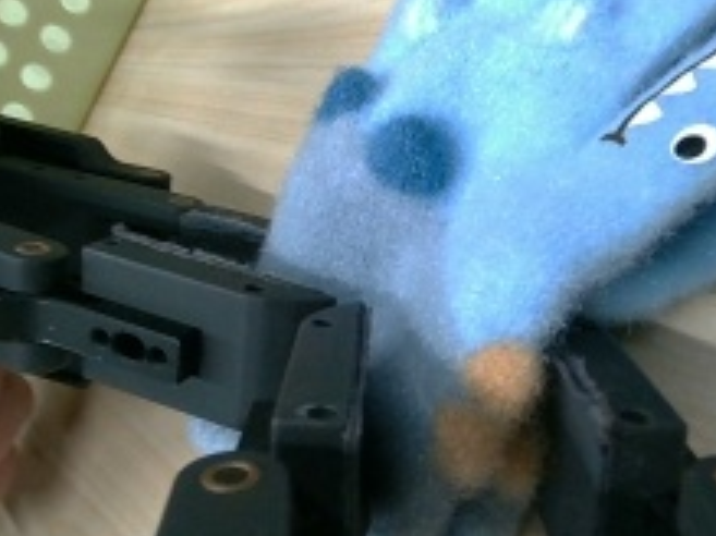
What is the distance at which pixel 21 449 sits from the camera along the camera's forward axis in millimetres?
224

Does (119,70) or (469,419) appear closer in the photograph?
(469,419)

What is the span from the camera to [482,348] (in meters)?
0.092

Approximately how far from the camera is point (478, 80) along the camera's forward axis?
0.392 ft

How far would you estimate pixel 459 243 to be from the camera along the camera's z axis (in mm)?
108

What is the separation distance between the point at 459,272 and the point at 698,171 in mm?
36

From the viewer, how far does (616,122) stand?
95mm

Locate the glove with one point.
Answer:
[599,116]

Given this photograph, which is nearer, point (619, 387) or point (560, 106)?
point (619, 387)

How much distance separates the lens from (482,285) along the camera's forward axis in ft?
0.330

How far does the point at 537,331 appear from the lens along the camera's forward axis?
8.4 cm

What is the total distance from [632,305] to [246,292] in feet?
0.183

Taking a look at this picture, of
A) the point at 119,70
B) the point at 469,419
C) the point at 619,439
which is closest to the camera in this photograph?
the point at 619,439

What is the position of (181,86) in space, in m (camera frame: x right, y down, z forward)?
(-0.055, -0.057, 0.229)

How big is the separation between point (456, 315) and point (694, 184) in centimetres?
3.7

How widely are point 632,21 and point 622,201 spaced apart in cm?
4.0

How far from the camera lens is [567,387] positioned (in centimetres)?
7.8

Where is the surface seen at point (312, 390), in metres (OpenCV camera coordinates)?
(-0.005, 0.013, 0.074)
